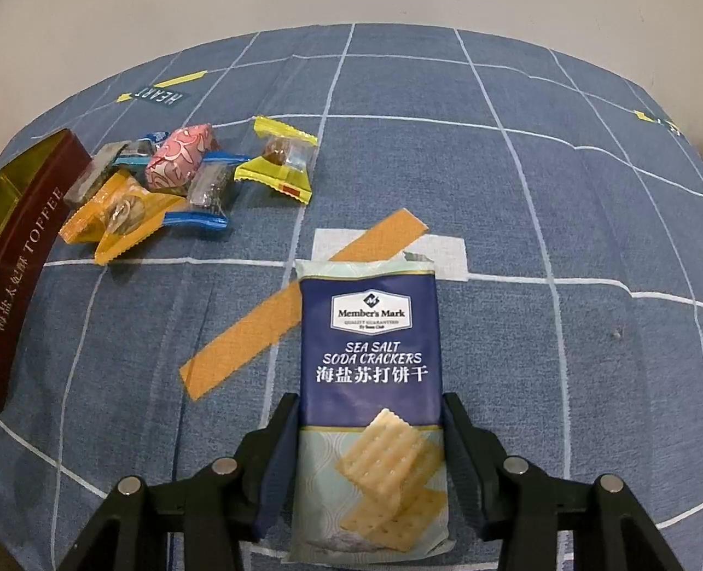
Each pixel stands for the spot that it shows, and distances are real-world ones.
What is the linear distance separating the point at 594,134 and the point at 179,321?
12.75 inches

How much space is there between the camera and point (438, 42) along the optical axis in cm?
29.2

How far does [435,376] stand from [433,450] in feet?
0.08

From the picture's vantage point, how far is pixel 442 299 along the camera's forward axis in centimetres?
14.2

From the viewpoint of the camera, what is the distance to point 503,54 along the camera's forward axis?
28.1cm

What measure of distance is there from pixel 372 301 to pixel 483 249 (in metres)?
0.07

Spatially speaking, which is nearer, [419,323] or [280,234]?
[419,323]

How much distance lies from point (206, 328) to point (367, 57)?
28.4 cm

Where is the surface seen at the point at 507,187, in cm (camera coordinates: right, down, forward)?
(8.9, -5.8, 17.3)

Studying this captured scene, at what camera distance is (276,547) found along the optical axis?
0.313 feet

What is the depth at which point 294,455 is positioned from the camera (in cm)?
9.7

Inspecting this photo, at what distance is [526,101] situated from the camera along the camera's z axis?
22.7cm

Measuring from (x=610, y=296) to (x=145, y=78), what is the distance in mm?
537

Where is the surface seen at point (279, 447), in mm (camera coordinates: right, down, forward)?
(-20, 44, 84)

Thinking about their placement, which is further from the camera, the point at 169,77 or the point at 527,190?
the point at 169,77

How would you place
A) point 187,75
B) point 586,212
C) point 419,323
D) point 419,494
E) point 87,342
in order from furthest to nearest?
point 187,75, point 586,212, point 87,342, point 419,323, point 419,494

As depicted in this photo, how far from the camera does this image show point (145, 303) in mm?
151

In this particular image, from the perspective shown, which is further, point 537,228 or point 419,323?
point 537,228

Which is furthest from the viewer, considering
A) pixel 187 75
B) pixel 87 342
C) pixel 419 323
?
pixel 187 75

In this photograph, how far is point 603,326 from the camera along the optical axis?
128mm

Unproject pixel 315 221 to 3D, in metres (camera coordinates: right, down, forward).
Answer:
(-0.018, -0.032, 0.167)

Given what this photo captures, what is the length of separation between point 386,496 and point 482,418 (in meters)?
0.05

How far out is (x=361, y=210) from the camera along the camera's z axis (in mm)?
169
